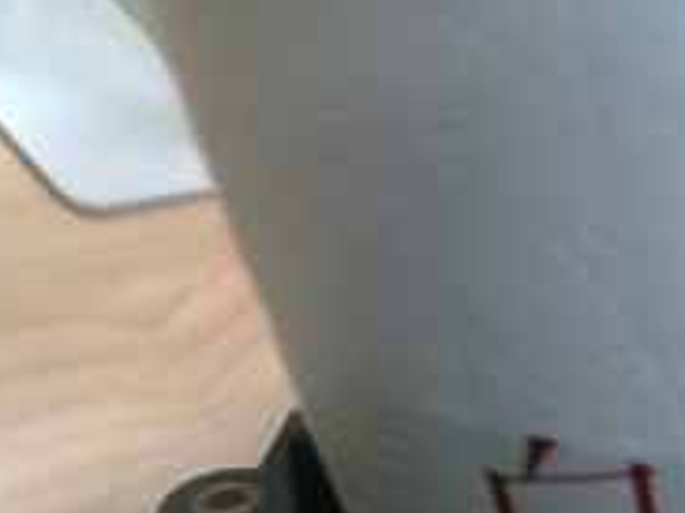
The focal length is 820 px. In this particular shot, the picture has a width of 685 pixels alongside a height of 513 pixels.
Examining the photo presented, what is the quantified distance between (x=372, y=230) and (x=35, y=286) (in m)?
0.194

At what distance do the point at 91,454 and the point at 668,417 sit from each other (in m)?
0.174

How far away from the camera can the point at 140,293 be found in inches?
9.78

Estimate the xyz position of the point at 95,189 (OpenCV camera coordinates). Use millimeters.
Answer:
(-71, -19, 265)

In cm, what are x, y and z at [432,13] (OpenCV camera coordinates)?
(0.5, -1.4, 4.8)

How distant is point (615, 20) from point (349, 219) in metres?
0.021

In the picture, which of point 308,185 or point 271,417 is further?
point 271,417

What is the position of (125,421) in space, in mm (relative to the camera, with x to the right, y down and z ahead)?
(-52, 41, 215)

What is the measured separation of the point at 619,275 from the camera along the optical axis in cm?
5.1

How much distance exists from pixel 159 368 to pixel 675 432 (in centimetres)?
19.4

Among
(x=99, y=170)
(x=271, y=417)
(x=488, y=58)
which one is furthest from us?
(x=99, y=170)

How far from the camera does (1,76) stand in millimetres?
279

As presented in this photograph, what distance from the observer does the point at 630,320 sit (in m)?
0.051

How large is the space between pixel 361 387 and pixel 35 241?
19.9cm

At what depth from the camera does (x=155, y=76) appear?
325 mm

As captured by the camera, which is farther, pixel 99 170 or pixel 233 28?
pixel 99 170

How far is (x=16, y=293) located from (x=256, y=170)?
7.24 inches

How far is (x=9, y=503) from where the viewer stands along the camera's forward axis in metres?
0.186

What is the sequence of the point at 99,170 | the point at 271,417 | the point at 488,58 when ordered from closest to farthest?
the point at 488,58 → the point at 271,417 → the point at 99,170

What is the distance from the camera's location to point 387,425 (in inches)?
2.43

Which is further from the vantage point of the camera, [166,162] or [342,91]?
[166,162]

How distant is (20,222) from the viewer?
244 mm

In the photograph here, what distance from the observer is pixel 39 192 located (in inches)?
10.07
